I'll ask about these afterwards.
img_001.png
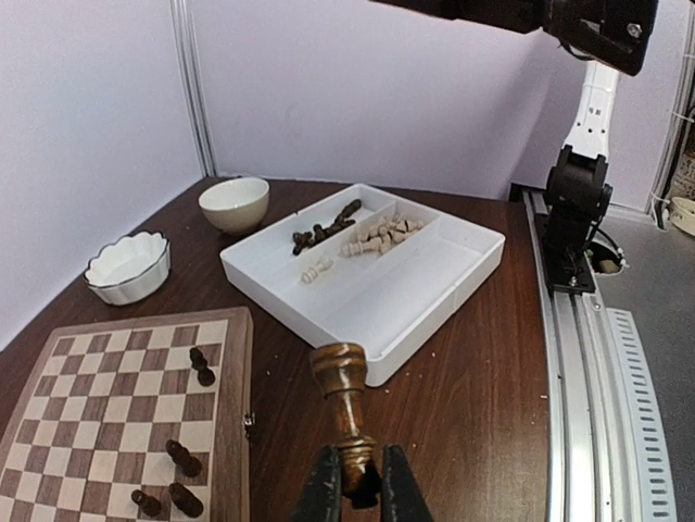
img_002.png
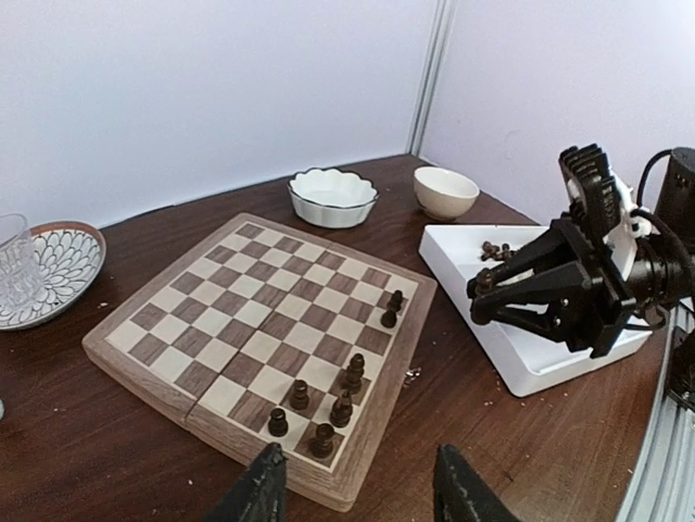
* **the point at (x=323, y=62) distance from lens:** 612 mm
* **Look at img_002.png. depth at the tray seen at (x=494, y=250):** 539 mm
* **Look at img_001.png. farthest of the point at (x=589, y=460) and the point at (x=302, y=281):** the point at (x=302, y=281)
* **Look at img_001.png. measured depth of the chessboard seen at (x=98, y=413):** 274 mm
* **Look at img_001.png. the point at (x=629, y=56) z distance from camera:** 112 mm
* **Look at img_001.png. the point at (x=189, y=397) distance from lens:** 297 mm
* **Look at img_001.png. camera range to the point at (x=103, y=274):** 469 mm
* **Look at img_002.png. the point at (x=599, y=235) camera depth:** 189 mm
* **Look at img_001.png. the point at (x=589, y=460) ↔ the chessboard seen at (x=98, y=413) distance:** 452 mm
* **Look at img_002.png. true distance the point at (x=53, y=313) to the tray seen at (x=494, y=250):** 587 mm
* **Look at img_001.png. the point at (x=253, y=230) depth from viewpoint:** 579 mm
